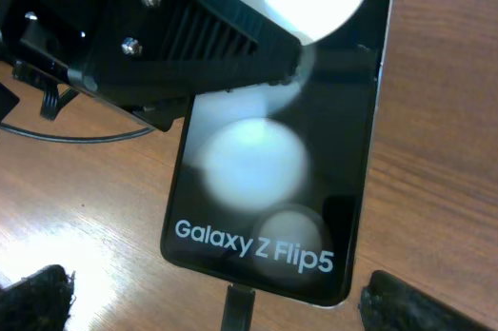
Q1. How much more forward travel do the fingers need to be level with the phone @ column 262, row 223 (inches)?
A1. 0.8 inches

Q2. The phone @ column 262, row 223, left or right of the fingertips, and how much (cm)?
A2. 1.5 centimetres right

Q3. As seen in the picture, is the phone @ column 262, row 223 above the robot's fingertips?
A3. yes

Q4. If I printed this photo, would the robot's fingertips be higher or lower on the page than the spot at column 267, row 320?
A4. higher

